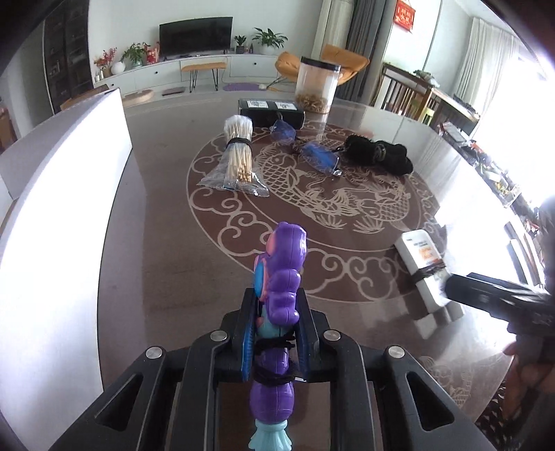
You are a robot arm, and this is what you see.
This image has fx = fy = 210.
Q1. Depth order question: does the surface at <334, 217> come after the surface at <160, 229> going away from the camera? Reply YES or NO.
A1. YES

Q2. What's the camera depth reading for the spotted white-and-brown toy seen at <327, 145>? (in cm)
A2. No spotted white-and-brown toy in view, so I can't say.

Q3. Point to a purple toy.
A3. <282, 277>

